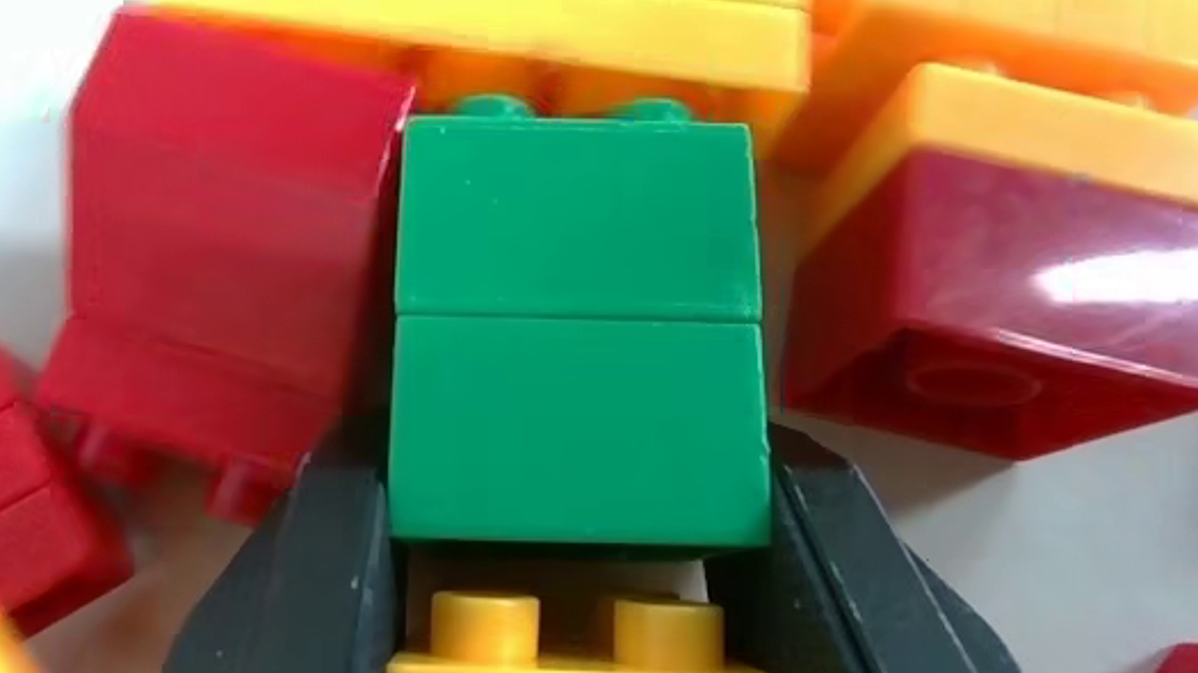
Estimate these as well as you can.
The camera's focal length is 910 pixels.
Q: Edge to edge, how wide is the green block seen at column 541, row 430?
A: 0.018 m
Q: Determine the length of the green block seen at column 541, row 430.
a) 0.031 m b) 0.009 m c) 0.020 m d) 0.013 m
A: a)
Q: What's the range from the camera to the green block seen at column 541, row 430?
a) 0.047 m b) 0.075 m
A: b)
